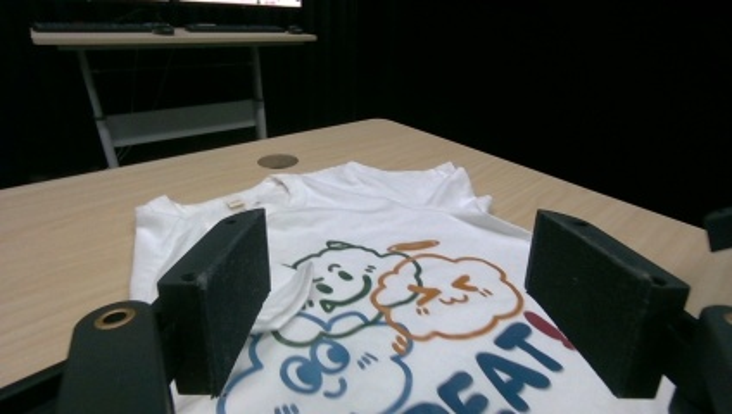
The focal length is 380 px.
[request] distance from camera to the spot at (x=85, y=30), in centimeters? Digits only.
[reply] 136.1
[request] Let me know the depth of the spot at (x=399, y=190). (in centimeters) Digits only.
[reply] 39.2
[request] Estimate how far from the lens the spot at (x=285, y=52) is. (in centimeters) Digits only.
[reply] 214.4
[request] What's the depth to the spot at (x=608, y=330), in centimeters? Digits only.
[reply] 7.4
